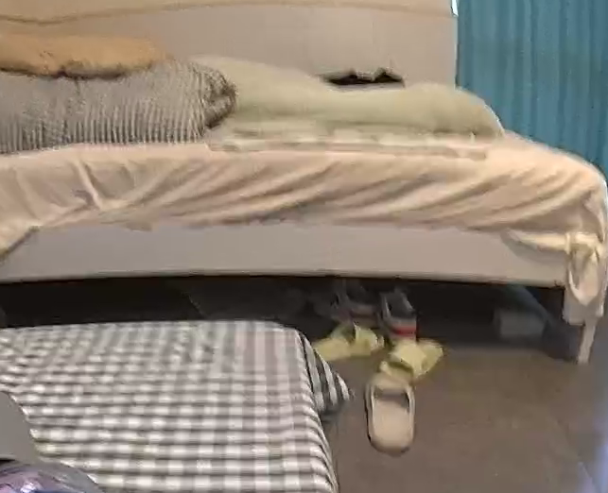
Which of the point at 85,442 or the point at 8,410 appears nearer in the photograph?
the point at 8,410

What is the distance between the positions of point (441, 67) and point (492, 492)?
2.42m

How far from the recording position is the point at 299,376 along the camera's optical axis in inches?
20.23

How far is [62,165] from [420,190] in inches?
37.71

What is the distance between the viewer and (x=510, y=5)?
291.6cm

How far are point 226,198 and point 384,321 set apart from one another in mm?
594

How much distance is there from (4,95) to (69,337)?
4.674 ft

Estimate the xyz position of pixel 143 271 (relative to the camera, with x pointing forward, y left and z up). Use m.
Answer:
(1.554, 0.435, -0.061)

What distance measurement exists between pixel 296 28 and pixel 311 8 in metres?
0.14

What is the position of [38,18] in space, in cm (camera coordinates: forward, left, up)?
(274.1, 132.0, 130.9)

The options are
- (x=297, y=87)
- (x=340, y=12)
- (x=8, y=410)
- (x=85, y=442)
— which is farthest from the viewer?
(x=340, y=12)

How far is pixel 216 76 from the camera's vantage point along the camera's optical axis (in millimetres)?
1846

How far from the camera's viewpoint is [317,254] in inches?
62.11

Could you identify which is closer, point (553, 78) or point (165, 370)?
point (165, 370)

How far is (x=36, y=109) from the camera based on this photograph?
164.4cm

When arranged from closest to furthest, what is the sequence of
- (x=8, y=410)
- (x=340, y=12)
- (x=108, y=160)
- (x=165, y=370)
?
(x=8, y=410)
(x=165, y=370)
(x=108, y=160)
(x=340, y=12)

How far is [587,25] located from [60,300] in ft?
10.13

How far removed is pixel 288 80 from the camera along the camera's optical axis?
2.21m

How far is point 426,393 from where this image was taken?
1475 mm

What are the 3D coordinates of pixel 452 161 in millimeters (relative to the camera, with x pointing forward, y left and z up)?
(1544, -400, 242)

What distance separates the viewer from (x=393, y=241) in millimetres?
1573

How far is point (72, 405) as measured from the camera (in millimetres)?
450

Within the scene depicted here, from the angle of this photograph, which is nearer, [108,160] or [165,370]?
[165,370]
